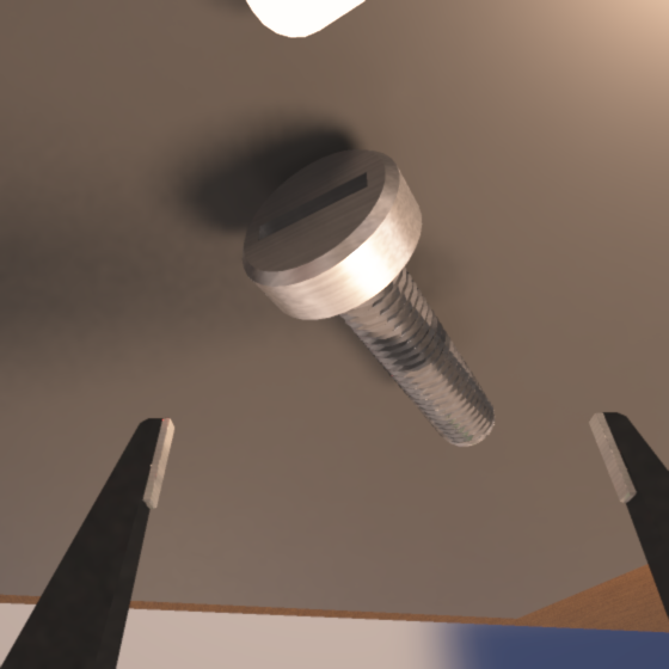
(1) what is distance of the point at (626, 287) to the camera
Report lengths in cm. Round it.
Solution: Somewhere near 15 centimetres.
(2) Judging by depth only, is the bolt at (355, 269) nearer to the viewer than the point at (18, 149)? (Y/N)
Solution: Y.
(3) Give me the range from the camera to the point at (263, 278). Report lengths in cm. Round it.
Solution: About 10 centimetres from the camera.
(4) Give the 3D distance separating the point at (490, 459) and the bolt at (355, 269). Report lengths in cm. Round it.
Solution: The distance is about 17 centimetres.
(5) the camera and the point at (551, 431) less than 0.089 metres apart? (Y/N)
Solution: N.
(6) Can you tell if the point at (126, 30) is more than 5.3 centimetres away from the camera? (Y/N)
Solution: Y.
